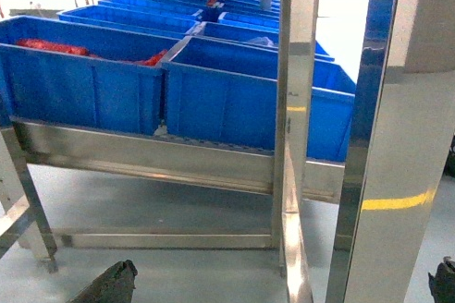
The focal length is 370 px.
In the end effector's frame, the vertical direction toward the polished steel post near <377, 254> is down.
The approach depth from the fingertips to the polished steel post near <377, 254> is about 81 millimetres.
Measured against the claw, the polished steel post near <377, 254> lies right.
